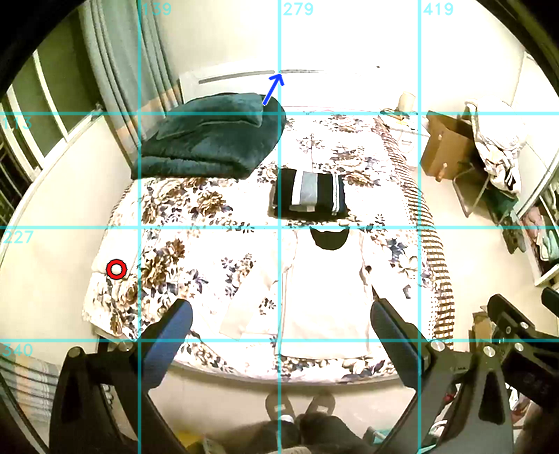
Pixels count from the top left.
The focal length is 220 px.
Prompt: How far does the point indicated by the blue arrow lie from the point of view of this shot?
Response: 1475 mm

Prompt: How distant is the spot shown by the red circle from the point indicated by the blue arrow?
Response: 1853 mm

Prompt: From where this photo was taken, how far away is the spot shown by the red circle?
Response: 746 mm

